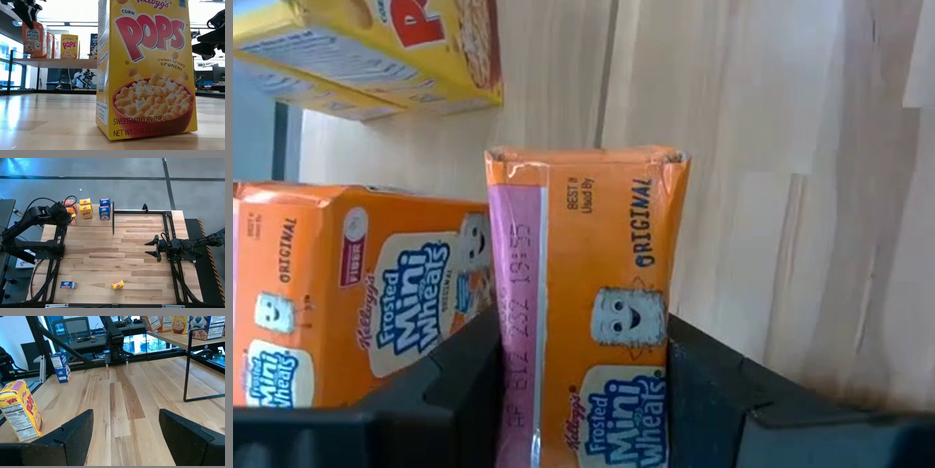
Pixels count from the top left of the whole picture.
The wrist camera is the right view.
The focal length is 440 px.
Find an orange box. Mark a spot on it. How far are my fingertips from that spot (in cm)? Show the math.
Where the fingertips would meet: at (578, 322), depth ~ 11.0 cm
Orange box: at (587, 310), depth ~ 7.8 cm
Forward = object depth - fingertip depth = 7.8 - 11.0 = -3.2 cm
Right of the fingertips ~ -0.1 cm
Down from the fingertips ~ -0.8 cm
Distance = sqrt(forward**2 + right**2 + down**2) = sqrt((-3.2)**2 + (-0.1)**2 + (-0.8)**2) = 3.3 cm
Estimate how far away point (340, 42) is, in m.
0.14
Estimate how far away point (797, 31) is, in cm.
30.2
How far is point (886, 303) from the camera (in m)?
0.29
